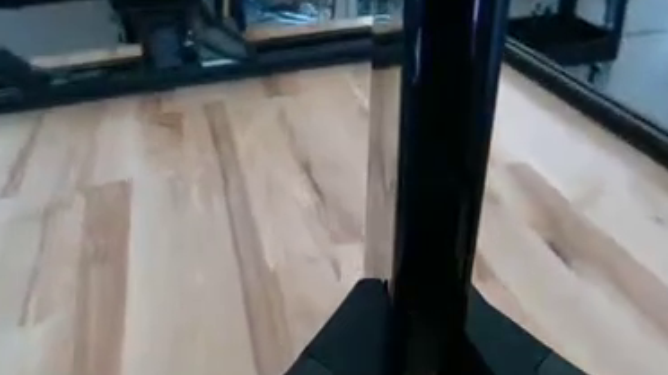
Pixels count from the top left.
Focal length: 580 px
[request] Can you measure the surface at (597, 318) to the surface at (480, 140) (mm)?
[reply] Just about 294 mm.
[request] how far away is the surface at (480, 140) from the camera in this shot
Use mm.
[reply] I'd say 62 mm.
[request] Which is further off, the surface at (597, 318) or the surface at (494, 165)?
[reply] The surface at (494, 165) is the more distant one.
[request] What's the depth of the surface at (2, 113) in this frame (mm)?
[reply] 612 mm.
